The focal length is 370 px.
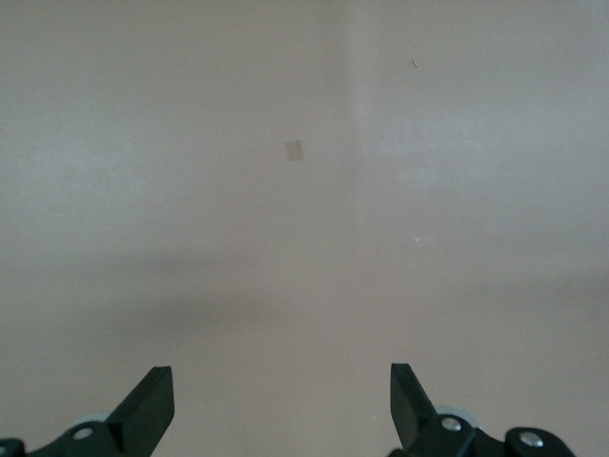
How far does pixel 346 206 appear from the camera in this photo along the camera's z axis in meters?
0.59

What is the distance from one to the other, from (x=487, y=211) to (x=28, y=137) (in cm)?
74.5

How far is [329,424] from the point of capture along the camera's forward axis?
636 millimetres

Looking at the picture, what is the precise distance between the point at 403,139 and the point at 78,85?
51.8 centimetres

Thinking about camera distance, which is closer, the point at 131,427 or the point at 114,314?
the point at 131,427

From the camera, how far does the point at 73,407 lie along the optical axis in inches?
24.78

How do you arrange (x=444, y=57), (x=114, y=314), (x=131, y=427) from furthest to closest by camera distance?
1. (x=114, y=314)
2. (x=444, y=57)
3. (x=131, y=427)

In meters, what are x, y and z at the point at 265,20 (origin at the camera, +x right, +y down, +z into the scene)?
(-0.065, -0.326, 0.562)

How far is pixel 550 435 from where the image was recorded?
96 millimetres

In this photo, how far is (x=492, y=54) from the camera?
56.9 centimetres

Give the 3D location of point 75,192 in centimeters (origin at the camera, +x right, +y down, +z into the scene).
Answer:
(-37.4, -6.4, 59.0)

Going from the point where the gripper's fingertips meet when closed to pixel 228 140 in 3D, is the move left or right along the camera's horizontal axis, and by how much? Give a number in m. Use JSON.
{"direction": "left", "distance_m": 0.114}

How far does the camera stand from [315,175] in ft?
1.93

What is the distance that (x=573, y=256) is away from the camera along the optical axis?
23.77 inches

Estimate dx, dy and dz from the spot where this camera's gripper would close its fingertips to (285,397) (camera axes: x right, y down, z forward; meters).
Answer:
(-0.027, 0.220, 0.466)

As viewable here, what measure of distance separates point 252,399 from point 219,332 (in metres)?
0.13

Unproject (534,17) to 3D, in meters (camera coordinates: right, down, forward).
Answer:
(0.349, -0.331, 0.563)

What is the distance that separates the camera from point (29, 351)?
2.027 ft

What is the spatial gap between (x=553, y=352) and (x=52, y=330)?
848 mm

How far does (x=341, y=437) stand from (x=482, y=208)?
45.8 cm

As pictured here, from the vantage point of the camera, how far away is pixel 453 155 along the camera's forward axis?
586 mm

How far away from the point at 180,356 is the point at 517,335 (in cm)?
57.0

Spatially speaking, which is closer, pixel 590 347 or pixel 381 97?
pixel 381 97

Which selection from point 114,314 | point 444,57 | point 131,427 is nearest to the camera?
point 131,427

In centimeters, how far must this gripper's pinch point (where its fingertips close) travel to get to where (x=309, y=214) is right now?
44.1

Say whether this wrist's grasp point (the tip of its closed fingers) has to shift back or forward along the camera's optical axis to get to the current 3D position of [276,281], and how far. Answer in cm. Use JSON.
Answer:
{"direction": "forward", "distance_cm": 44.3}

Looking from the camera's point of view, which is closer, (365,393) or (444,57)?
(444,57)
